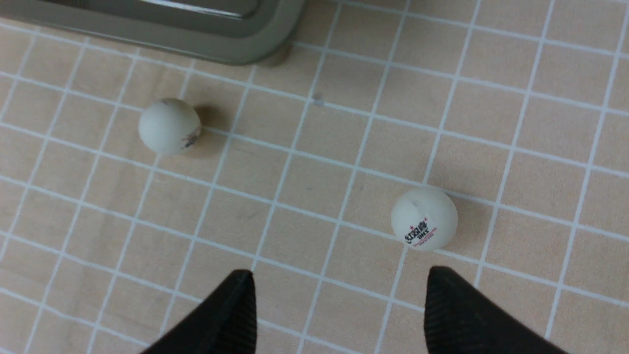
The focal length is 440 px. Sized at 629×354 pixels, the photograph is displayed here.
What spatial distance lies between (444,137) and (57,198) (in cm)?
28.8

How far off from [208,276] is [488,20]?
0.26m

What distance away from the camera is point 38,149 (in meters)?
0.35

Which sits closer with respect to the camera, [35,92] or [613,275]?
[613,275]

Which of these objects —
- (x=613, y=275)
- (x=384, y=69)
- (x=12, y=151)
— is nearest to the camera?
(x=613, y=275)

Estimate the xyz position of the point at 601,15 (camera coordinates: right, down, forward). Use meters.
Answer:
(0.187, -0.114, 0.301)

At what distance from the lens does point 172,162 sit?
1.078 ft

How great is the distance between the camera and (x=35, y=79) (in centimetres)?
35.8

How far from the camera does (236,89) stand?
331 mm

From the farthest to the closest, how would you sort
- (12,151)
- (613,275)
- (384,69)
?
1. (12,151)
2. (384,69)
3. (613,275)

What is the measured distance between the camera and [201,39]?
9.52 inches

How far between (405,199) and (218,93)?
0.531 feet

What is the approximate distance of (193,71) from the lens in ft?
1.11

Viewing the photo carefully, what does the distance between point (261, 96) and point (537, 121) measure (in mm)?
191

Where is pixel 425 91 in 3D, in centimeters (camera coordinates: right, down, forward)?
(7.0, -6.5, 31.0)

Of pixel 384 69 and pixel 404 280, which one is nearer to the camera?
pixel 404 280

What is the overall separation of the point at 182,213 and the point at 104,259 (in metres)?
0.07

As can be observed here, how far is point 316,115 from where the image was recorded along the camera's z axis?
0.32 metres

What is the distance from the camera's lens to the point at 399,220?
26.5 cm

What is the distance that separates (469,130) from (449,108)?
0.02 meters

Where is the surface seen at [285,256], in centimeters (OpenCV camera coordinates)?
(-2.7, 4.9, 30.5)

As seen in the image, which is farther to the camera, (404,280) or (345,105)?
(345,105)

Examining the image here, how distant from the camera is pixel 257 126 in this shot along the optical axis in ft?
1.06
